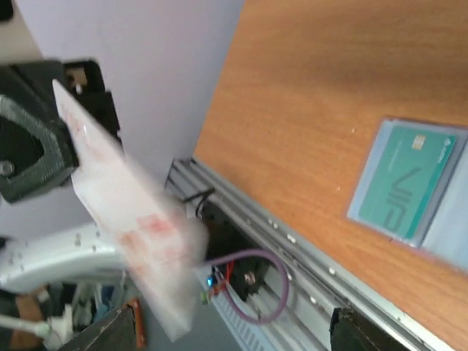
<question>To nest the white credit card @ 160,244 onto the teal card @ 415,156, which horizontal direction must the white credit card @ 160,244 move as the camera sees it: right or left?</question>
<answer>right</answer>
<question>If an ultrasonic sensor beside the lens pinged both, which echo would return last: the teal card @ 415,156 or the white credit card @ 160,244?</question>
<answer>the teal card</answer>
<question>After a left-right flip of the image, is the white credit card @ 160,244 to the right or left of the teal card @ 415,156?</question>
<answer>right</answer>
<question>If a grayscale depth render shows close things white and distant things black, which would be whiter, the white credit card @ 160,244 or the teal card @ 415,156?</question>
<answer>the white credit card</answer>
